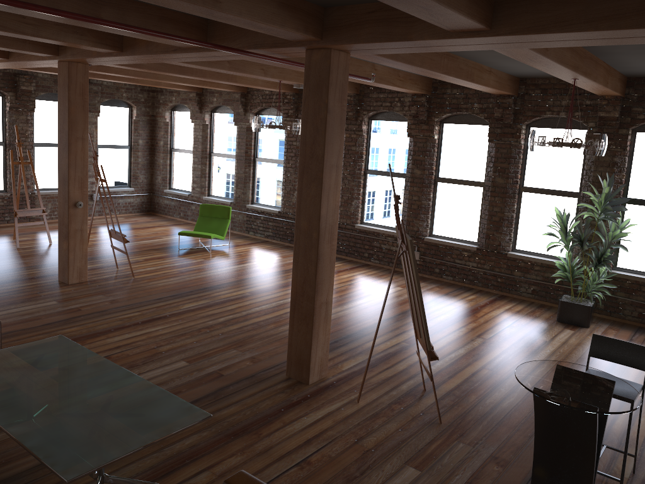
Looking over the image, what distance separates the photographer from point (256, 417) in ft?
15.1

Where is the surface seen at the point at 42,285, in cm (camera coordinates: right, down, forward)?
(-390, 97, 777)

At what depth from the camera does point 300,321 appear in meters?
5.25

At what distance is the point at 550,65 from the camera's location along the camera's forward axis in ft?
17.2

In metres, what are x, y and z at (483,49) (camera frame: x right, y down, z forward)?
(1.26, -1.30, 4.36)

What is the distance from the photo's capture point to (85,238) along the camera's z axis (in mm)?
7997

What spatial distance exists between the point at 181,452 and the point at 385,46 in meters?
3.49

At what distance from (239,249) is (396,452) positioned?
7198 mm

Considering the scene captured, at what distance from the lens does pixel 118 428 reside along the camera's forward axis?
3.28 m

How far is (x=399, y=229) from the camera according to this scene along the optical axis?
15.5ft

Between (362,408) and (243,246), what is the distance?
681cm

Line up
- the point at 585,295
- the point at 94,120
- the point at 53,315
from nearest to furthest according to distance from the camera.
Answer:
1. the point at 53,315
2. the point at 585,295
3. the point at 94,120

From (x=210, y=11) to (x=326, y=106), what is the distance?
1410 mm

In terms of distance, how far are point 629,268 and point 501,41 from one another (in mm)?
5437

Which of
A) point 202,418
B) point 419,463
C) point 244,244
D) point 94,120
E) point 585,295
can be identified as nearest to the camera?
point 202,418

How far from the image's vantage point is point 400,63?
227 inches

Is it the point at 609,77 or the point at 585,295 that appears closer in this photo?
the point at 609,77

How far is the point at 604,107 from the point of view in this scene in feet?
25.1

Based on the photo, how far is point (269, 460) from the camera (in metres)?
4.02

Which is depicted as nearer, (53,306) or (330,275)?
(330,275)

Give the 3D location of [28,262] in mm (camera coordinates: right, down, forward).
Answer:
(-4713, 742, 8949)

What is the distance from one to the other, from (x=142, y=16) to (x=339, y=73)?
182cm

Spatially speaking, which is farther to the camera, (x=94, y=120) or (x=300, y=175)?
(x=94, y=120)
